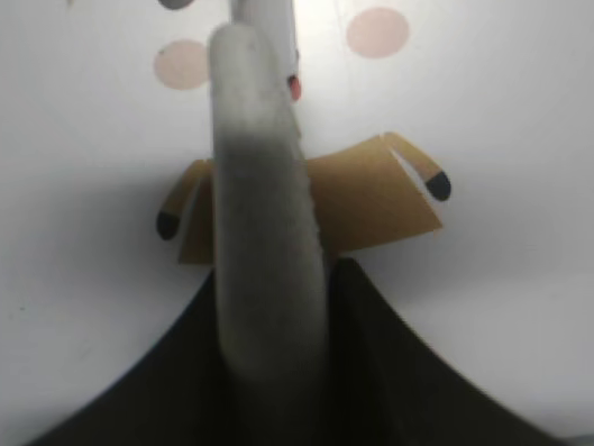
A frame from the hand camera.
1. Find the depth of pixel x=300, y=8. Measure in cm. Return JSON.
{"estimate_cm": 11.2}
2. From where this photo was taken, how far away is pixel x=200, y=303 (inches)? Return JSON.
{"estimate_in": 3.9}
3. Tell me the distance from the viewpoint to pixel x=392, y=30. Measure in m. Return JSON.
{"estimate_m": 0.111}
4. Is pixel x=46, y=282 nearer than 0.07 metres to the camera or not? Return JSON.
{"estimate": false}
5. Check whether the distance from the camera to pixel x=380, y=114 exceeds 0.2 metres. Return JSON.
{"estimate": false}
